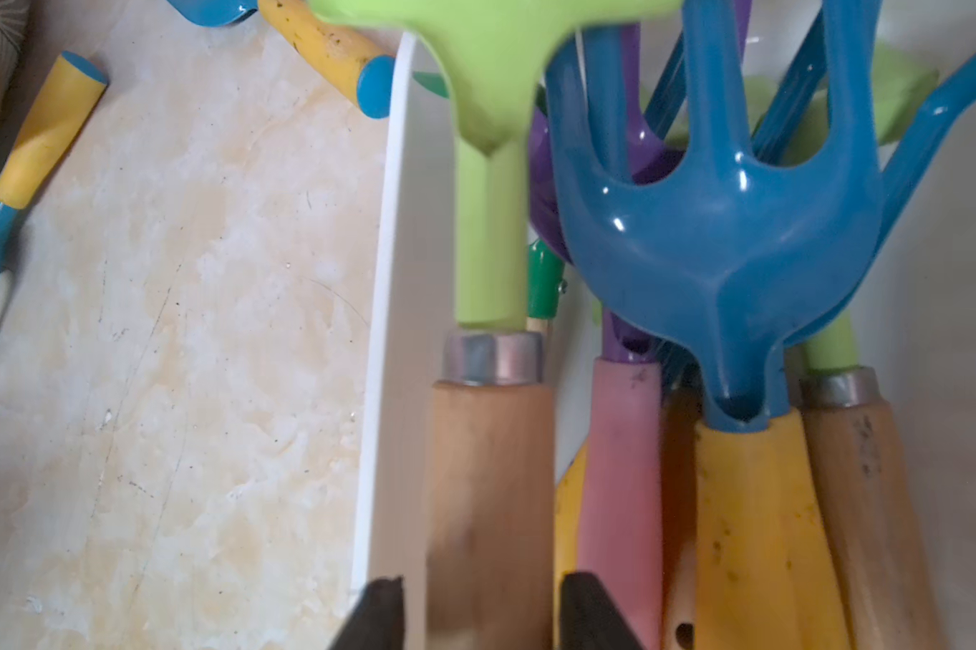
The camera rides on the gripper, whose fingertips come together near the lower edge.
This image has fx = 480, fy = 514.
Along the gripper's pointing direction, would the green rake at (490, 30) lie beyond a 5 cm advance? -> no
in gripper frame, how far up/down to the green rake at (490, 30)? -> 9.6 cm up
